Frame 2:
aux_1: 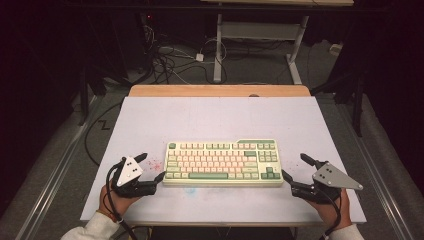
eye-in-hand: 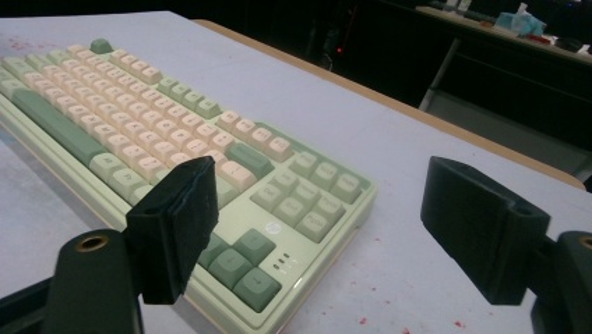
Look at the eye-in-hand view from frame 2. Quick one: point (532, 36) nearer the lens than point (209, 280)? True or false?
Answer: false
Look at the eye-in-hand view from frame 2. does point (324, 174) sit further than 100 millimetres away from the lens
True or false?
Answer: true
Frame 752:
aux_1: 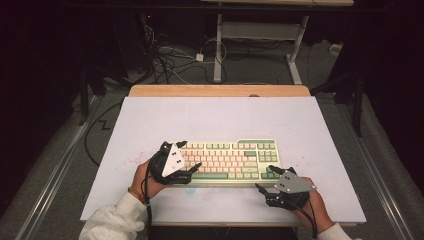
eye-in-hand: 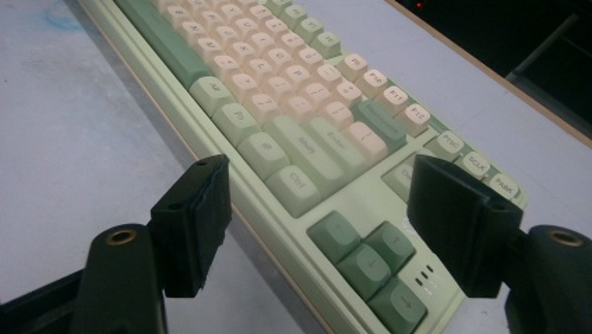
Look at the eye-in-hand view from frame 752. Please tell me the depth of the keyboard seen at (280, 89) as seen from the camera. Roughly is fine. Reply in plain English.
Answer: The keyboard seen at (280, 89) sits about 177 millimetres away.
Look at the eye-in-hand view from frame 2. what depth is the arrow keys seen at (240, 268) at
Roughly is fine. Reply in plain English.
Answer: Somewhere near 165 millimetres.
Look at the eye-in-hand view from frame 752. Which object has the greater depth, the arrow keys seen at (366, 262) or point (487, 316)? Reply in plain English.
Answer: Probably point (487, 316).
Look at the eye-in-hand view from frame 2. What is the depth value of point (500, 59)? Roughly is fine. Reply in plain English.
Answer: Depth: 1368 millimetres.
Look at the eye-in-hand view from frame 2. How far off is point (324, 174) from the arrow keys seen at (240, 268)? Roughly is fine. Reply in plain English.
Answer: Looks like 97 millimetres.
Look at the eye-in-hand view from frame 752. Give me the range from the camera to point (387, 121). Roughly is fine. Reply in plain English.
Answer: Maybe 183 millimetres.
